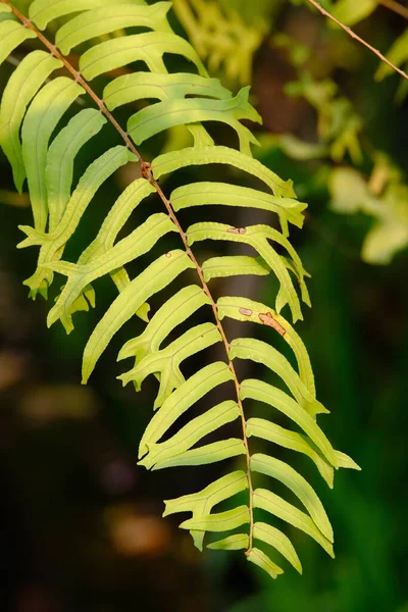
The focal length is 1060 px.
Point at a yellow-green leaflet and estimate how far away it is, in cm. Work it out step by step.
Position in the image: (40, 138)
Edge pixels: (34, 225), (58, 77)
Apparent span = sqrt((58 - 34)**2 + (225 - 77)**2) = 150 px
Real span ~ 6.5 cm
Depth = focal length * real span / apparent span = 1060 * 6.5 / 150 = 45.9 cm
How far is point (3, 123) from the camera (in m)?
0.462
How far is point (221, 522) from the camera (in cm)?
43.4
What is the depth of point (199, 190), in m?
0.449
